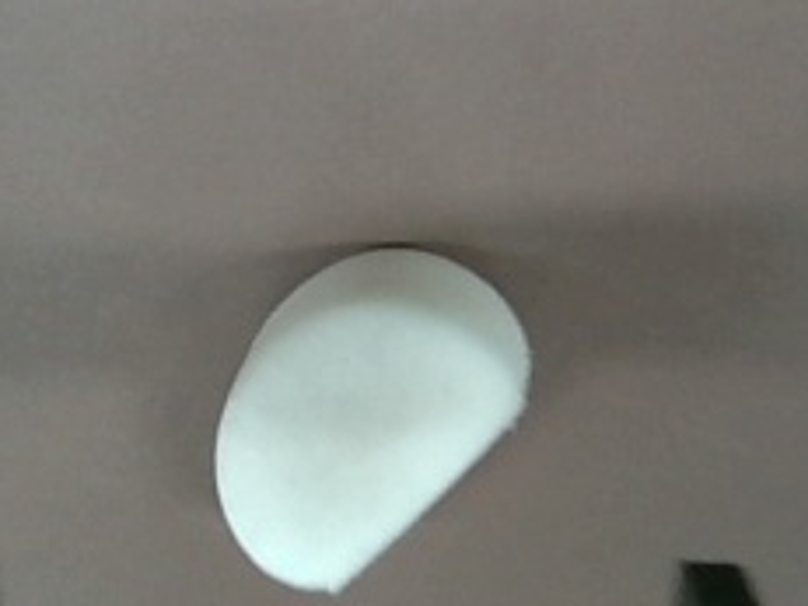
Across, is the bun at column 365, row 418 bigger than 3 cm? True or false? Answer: True.
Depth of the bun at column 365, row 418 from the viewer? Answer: 25 cm.
